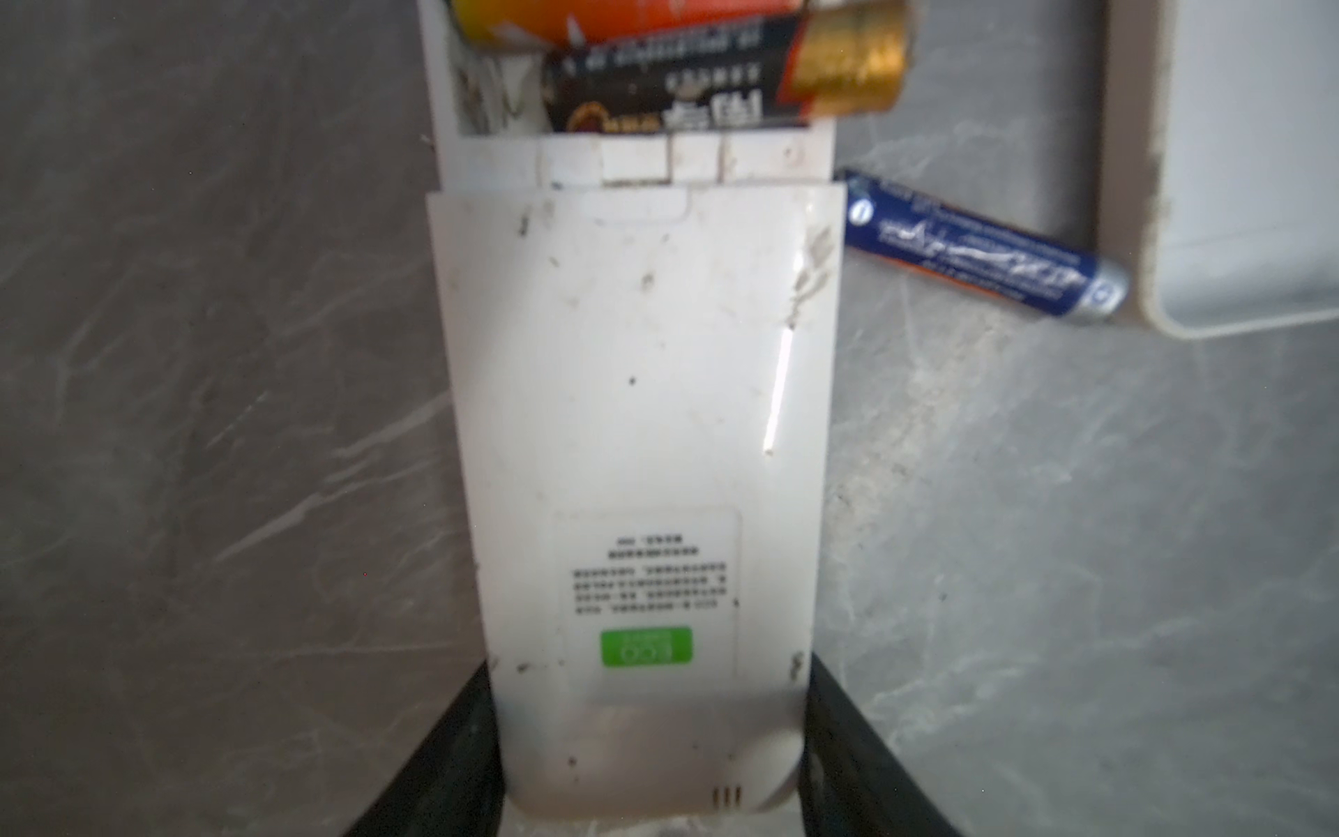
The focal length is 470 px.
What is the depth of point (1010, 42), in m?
0.068
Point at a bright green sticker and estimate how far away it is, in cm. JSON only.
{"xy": [657, 646], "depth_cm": 7.5}
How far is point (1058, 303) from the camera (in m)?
0.068
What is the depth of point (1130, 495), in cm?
8.2
